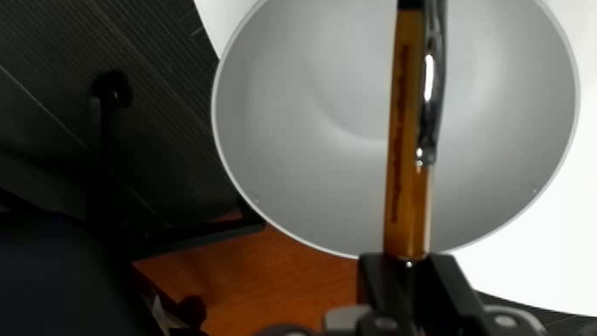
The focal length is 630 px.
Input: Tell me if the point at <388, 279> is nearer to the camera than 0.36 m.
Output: yes
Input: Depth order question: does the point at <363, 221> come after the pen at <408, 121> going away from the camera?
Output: yes
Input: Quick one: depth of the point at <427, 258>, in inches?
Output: Estimated at 6 in.
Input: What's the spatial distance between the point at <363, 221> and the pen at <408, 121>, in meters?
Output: 0.21 m
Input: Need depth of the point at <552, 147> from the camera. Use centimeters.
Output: About 31 cm.
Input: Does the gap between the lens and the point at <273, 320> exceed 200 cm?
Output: no
